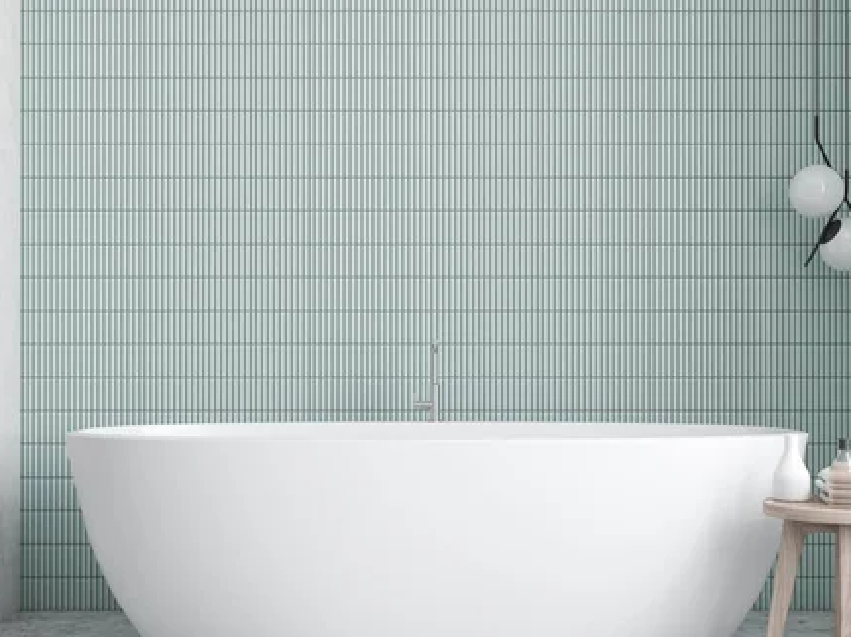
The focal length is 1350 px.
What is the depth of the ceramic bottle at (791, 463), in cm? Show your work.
Edges: (798, 433), (790, 502)
Physical span ≈ 15.1 cm
Span in pixels = √((798 - 790)² + (502 - 433)²) = 69 px
Distance = focal length × physical span / span in pixels = 1350 × 15.1 / 69 = 295.4 cm
